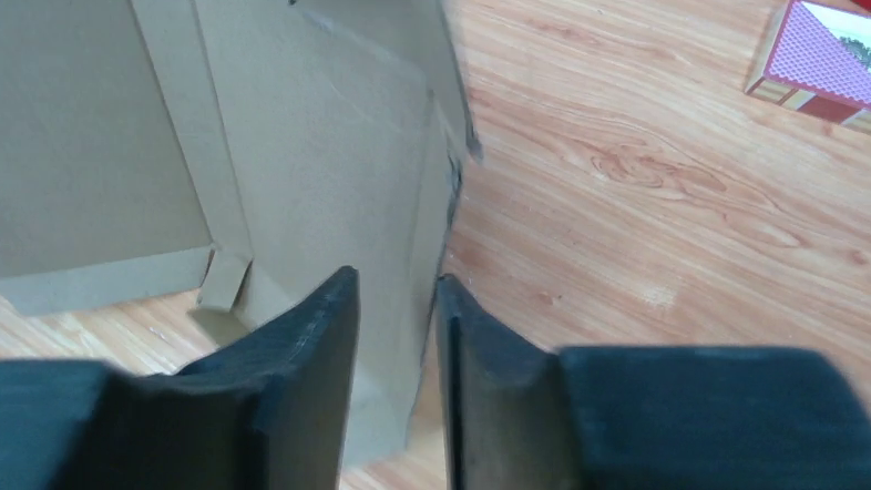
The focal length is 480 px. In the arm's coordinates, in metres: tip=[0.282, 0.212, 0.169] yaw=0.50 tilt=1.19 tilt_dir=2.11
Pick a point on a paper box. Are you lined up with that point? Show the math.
Paper box: pixel (213, 140)
Going straight down, the gripper lands at: (436, 327)
Error right in the picture ≈ -0.103 m
Error up in the picture ≈ 0.084 m
Picture right, in the arm's axes = (cos(yaw), sin(yaw)) = (cos(0.50), sin(0.50)) = (0.878, 0.479)
Picture up, in the arm's axes = (-sin(yaw), cos(yaw)) = (-0.479, 0.878)
Move = error right · picture right + error up · picture up = -0.103 · (0.878, 0.479) + 0.084 · (-0.479, 0.878) = (-0.131, 0.024) m
Target = tip + move = (0.282, 0.212) + (-0.131, 0.024) = (0.151, 0.236) m
Distance to move = √((-0.131)² + 0.024²) = 0.133 m
Lined up (within 0.02 m)? 0.133 ≥ 0.02, so no
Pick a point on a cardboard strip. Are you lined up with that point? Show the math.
Cardboard strip: pixel (95, 285)
Going straight down, the gripper lands at: (436, 327)
Error right in the picture ≈ -0.219 m
Error up in the picture ≈ 0.027 m
Picture right, in the arm's axes = (cos(yaw), sin(yaw)) = (cos(0.50), sin(0.50)) = (0.878, 0.479)
Picture up, in the arm's axes = (-sin(yaw), cos(yaw)) = (-0.479, 0.878)
Move = error right · picture right + error up · picture up = -0.219 · (0.878, 0.479) + 0.027 · (-0.479, 0.878) = (-0.205, -0.081) m
Target = tip + move = (0.282, 0.212) + (-0.205, -0.081) = (0.077, 0.131) m
Distance to move = √((-0.205)² + (-0.081)²) = 0.220 m
Lined up (within 0.02 m)? 0.220 ≥ 0.02, so no
